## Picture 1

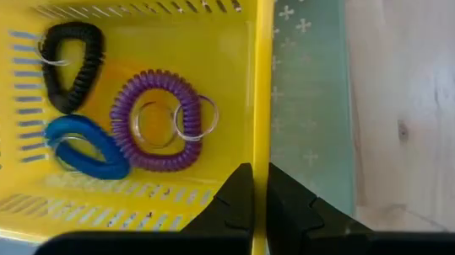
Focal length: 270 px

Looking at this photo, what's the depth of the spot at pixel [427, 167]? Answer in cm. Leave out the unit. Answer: 23.4
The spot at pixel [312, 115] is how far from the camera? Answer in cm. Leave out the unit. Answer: 27.3
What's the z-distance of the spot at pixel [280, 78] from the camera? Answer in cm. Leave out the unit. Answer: 28.6
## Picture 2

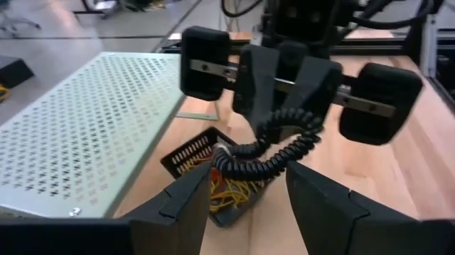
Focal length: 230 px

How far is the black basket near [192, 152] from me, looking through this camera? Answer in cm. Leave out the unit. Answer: 42.4
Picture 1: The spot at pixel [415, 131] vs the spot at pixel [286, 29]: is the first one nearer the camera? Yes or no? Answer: yes
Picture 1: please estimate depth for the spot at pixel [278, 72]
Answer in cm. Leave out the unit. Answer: 28.7
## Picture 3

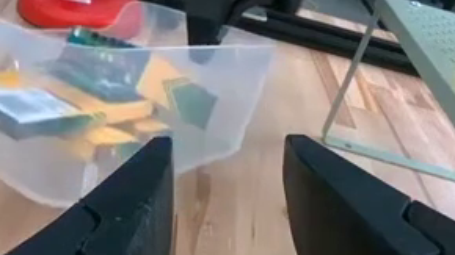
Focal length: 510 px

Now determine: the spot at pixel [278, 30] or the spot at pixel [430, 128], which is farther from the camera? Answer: spot at pixel [278, 30]
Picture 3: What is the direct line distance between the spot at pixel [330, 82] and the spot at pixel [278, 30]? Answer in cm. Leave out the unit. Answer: 12.0
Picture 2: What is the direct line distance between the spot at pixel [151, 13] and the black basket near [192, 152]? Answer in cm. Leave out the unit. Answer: 434.6
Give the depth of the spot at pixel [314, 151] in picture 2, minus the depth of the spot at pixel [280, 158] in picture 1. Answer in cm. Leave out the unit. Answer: 13.9
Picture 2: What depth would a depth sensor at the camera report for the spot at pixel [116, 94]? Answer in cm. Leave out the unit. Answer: 34.5
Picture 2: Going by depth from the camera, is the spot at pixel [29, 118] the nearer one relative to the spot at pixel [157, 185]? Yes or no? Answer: yes
